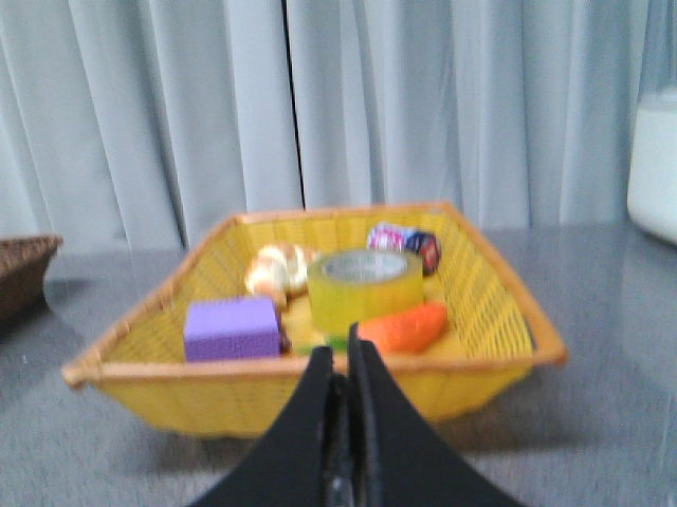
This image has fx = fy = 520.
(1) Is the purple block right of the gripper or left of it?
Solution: left
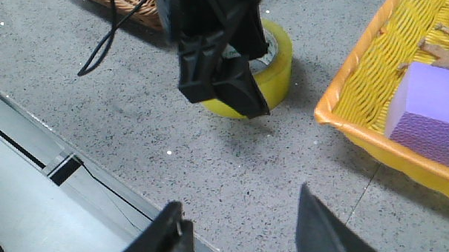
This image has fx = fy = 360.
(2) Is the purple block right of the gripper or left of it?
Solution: right
